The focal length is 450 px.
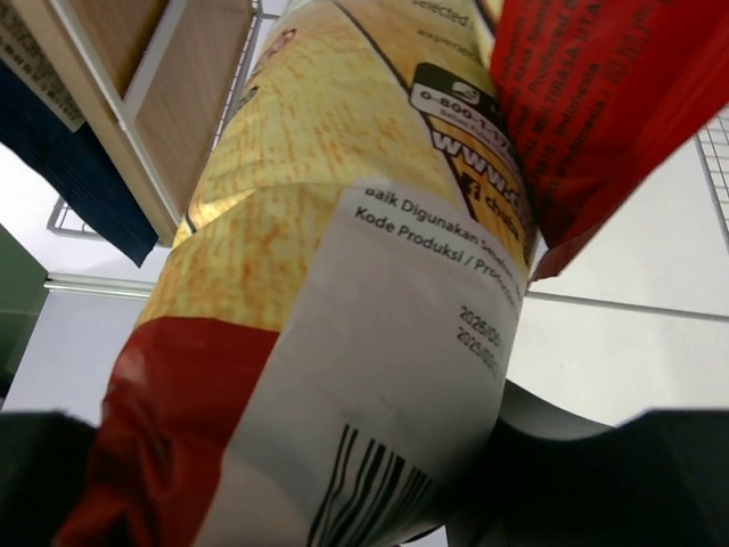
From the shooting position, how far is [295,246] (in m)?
0.064

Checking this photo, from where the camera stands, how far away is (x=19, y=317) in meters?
1.293

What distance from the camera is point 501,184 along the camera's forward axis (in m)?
0.080

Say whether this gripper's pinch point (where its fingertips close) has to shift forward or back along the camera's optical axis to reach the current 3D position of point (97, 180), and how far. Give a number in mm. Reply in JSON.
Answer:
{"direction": "forward", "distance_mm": 51}

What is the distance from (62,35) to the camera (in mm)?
123

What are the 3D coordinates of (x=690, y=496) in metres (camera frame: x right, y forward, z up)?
(0.022, 0.031, -0.015)

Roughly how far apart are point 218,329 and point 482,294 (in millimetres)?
41

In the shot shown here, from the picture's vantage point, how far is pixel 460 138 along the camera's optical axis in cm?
7.8

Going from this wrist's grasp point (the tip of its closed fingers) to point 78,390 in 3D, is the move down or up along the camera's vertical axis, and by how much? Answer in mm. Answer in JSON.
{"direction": "down", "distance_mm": 189}

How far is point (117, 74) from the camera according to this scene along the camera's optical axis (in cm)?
15.8

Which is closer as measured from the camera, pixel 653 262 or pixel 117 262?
pixel 653 262

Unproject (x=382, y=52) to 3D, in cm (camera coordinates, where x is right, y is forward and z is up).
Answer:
(0.2, 8.5, 4.3)

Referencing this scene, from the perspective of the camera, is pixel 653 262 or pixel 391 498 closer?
pixel 391 498

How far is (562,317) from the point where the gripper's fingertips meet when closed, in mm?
577

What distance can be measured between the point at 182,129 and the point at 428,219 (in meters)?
0.192

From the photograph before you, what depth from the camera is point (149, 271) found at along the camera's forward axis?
86.7 cm

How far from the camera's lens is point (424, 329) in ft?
0.215

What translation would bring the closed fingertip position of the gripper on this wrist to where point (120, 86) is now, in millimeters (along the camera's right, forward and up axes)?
(-88, 10, 89)

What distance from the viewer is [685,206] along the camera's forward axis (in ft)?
1.404

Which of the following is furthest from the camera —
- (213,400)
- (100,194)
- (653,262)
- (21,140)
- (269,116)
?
(653,262)

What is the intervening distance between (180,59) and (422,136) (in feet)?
0.594

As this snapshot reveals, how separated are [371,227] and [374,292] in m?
0.010

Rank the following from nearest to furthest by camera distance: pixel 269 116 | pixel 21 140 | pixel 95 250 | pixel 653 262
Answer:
pixel 269 116 < pixel 21 140 < pixel 653 262 < pixel 95 250

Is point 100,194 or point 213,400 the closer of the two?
point 213,400

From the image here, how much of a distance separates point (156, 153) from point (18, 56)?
2.33 inches

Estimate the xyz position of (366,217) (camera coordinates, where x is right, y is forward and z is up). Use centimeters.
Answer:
(0.0, 6.7, 0.9)
